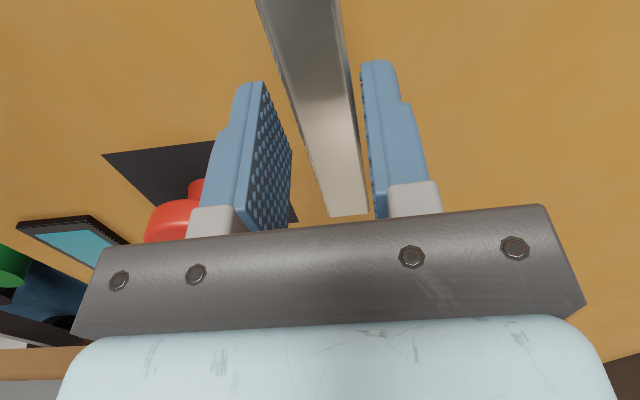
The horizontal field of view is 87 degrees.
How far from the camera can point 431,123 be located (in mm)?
202

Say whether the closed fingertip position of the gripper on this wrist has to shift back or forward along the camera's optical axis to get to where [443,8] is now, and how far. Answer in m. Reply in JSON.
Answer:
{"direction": "forward", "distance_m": 0.019}

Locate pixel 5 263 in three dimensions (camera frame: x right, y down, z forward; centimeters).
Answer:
(-173.0, 34.9, 187.1)

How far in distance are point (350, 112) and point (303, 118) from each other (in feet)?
0.06

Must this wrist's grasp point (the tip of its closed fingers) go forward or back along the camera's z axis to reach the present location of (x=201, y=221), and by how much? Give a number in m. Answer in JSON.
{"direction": "back", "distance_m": 0.044}

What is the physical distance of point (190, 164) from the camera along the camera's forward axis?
0.23m

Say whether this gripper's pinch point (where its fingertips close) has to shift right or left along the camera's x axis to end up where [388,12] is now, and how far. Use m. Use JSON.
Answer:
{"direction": "right", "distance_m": 0.029}

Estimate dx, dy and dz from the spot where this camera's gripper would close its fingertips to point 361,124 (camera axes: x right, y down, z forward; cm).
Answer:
(2.4, -1.3, 7.5)

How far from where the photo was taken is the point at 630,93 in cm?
18.4

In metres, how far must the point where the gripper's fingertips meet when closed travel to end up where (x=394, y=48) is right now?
0.06

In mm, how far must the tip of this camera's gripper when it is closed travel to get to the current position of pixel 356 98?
67

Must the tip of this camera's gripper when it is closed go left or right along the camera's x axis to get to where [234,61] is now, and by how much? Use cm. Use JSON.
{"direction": "left", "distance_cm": 4.3}

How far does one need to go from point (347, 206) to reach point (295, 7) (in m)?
0.10

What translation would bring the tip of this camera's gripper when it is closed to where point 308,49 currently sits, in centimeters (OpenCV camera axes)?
(-0.4, -1.1, -2.9)

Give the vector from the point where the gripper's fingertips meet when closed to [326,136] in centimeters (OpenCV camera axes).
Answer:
(0.2, 0.8, 0.0)

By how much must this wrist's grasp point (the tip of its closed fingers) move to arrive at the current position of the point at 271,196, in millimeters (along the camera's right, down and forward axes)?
(-16, 31, -20)

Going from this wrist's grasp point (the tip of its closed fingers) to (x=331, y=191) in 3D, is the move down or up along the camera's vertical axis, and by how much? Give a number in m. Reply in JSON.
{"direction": "down", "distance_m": 0.028}

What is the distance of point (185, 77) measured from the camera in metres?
0.17

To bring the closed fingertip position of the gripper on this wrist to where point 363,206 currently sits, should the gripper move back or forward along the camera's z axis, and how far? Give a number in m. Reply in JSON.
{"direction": "forward", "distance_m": 0.041}
